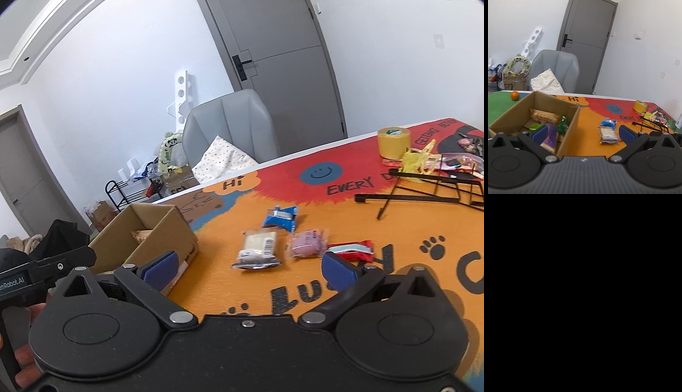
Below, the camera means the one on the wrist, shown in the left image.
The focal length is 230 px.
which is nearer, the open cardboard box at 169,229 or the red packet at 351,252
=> The red packet
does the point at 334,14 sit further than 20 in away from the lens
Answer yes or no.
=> Yes
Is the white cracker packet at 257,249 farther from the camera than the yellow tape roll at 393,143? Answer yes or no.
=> No
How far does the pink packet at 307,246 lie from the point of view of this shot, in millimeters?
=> Approx. 296 mm
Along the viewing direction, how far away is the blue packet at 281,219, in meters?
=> Approx. 0.367 m
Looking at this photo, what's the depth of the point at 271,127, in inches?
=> Approx. 38.8 in
